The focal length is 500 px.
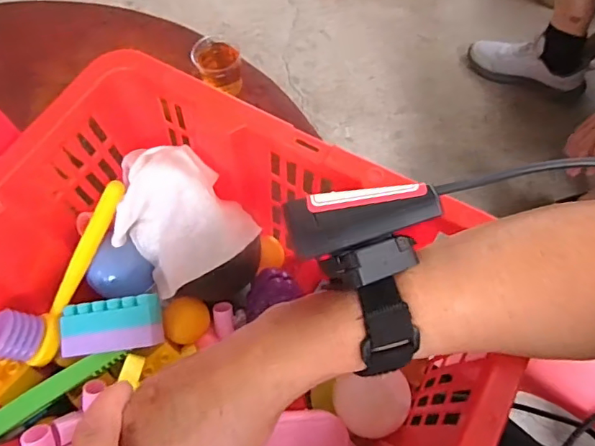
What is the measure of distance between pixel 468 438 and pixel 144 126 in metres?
0.332

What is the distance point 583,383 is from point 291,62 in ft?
3.368

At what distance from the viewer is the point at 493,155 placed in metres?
1.156

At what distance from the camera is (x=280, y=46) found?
1.251 m

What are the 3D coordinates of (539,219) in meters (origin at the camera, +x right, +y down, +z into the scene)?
(0.117, -0.002, 0.244)

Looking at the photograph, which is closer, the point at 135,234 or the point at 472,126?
the point at 135,234

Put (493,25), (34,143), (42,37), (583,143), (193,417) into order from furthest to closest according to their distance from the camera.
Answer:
1. (493,25)
2. (583,143)
3. (42,37)
4. (34,143)
5. (193,417)

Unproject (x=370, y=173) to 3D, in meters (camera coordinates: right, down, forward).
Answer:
(0.048, -0.033, 0.329)

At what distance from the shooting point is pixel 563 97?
3.754ft

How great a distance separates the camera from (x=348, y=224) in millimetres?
234

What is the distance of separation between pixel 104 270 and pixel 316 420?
200 mm

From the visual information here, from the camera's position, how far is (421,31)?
1246 millimetres

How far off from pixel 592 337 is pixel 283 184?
0.735ft

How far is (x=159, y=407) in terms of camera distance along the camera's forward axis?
23.8cm

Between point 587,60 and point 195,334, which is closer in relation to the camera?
point 195,334

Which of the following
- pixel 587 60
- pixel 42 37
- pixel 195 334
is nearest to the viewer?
pixel 195 334

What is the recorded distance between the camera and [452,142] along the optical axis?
114.1cm

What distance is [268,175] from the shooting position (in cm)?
38.1

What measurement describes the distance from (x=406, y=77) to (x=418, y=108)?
0.092 meters

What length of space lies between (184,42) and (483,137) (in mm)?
792

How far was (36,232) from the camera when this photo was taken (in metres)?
0.377

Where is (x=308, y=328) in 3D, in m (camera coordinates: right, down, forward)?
(0.005, 0.048, 0.229)

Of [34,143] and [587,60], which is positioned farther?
[587,60]
